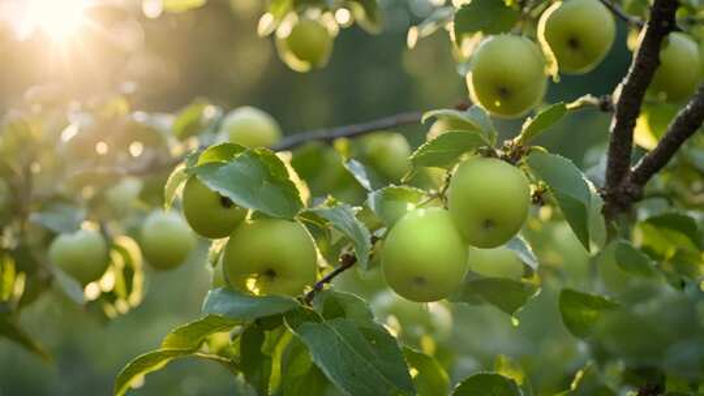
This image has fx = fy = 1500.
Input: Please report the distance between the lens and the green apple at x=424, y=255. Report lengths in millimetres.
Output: 895 mm
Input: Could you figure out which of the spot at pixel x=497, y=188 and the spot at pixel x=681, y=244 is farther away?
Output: the spot at pixel x=681, y=244
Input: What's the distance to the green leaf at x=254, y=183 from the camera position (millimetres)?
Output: 892 mm
